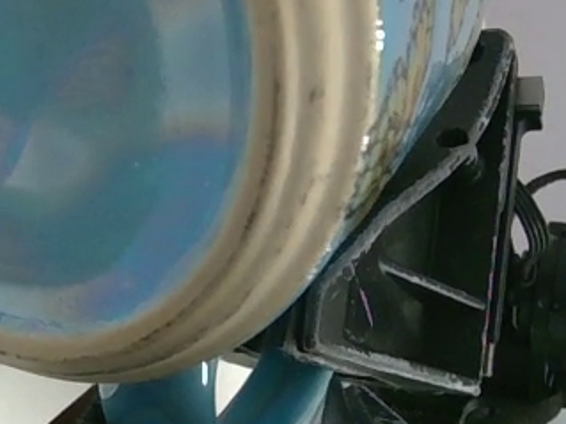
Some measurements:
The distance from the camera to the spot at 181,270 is 3.6 in.
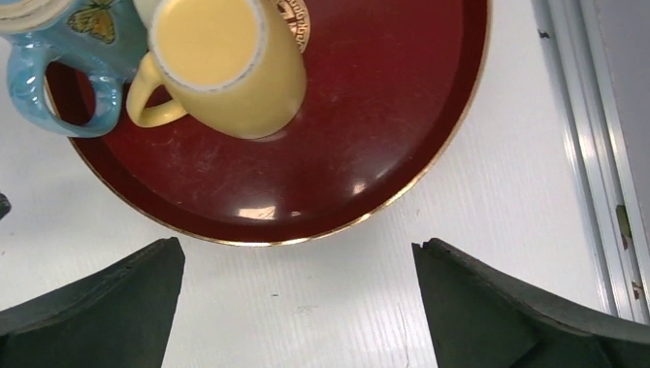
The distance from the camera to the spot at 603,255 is 13.1 in.
